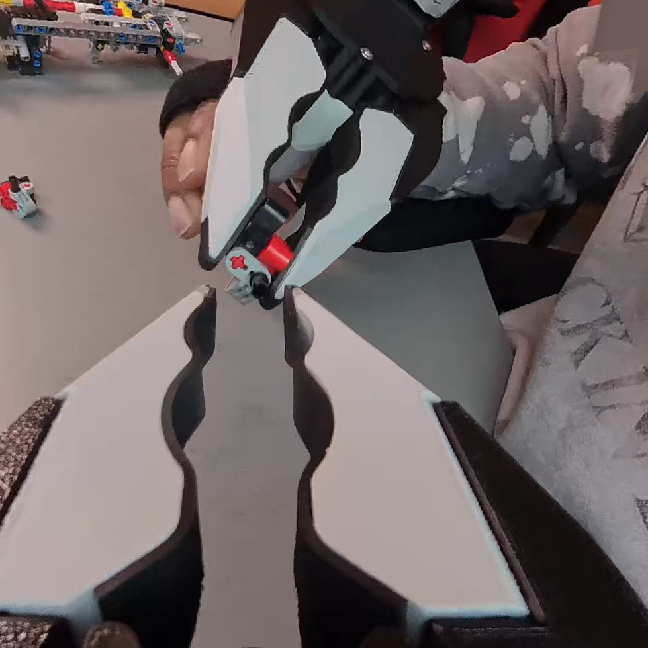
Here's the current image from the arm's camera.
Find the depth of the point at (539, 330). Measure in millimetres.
Roughly 366 mm from the viewpoint.

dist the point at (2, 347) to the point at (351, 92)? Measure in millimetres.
That's roughly 195 mm.

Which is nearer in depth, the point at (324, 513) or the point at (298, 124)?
The point at (324, 513), I think.

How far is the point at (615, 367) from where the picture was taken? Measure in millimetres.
Roughly 259 mm.

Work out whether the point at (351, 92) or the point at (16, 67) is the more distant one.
the point at (16, 67)

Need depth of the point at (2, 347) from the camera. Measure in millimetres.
It's about 237 mm away.

